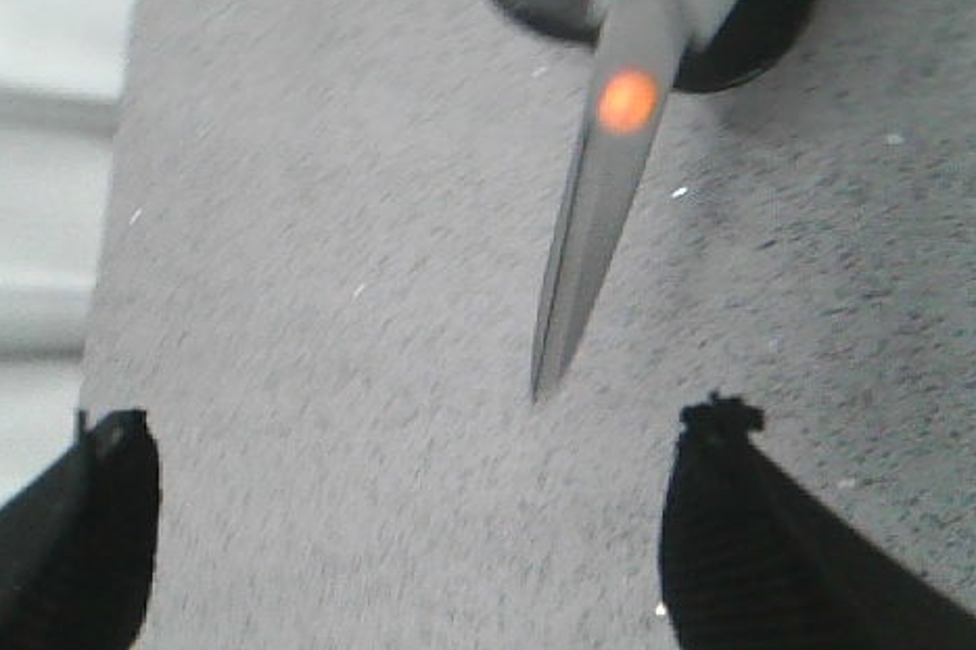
(1) How far is the orange pivot at pixel (630,101) in front of your fingers, counting only the direction they point? In cm, please. Answer in JSON.
Solution: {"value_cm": 10.1}
(2) From the hand camera, give the orange pivot at pixel (630,101)'s vertical offset from the gripper centerline. In cm, please. Answer in JSON. Use signs: + is up.
Solution: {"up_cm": 1.8}
(3) quick check: the orange pivot at pixel (630,101) left or right of the tool tip
Answer in JSON.
Solution: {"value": "right"}
